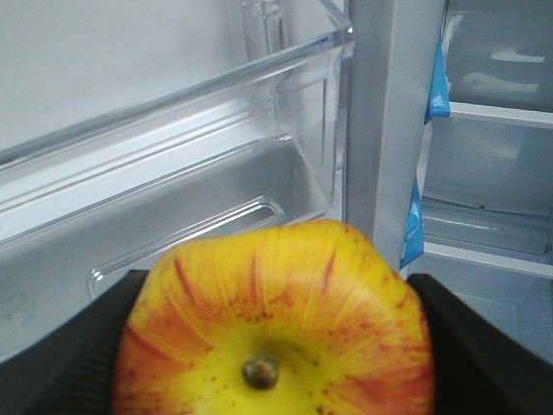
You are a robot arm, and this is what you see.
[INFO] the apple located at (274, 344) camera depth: 8 centimetres.
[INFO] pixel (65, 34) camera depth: 24 centimetres.
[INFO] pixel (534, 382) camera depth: 7 centimetres.
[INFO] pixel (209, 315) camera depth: 9 centimetres.
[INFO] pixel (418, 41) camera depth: 22 centimetres.
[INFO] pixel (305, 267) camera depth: 9 centimetres.
